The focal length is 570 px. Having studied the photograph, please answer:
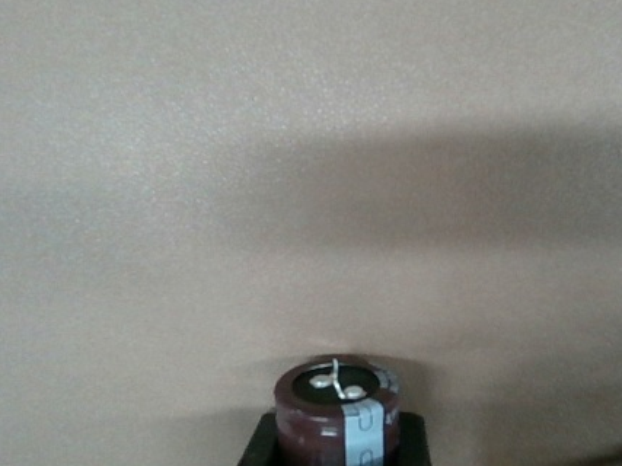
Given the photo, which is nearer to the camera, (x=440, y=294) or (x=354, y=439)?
(x=354, y=439)

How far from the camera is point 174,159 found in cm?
15.7

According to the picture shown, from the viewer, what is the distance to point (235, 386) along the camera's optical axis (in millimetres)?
162

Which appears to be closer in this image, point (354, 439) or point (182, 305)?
point (354, 439)

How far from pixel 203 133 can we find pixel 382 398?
83 millimetres

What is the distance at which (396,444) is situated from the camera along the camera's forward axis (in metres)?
0.135

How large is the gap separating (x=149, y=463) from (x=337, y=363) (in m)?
0.068

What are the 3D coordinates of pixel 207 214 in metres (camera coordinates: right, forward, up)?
(-0.027, 0.157, 0.005)

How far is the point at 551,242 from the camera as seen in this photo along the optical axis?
141 mm

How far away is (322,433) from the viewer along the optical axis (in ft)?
0.412

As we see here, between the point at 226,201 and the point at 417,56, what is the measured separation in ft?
0.206

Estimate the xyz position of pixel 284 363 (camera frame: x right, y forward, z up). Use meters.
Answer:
(-0.007, 0.158, -0.036)

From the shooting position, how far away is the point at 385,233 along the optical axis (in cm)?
14.9

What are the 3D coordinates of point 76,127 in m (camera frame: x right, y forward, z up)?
(-0.063, 0.161, 0.028)

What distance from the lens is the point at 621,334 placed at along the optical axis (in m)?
0.140

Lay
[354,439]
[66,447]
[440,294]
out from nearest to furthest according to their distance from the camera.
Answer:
1. [354,439]
2. [440,294]
3. [66,447]

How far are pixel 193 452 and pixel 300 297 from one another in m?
0.057

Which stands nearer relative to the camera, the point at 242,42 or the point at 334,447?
the point at 334,447

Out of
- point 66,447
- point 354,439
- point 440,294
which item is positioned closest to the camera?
point 354,439

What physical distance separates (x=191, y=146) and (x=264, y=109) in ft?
0.072

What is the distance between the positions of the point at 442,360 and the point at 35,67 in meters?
0.135

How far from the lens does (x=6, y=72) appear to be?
163 mm

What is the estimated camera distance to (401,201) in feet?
0.482
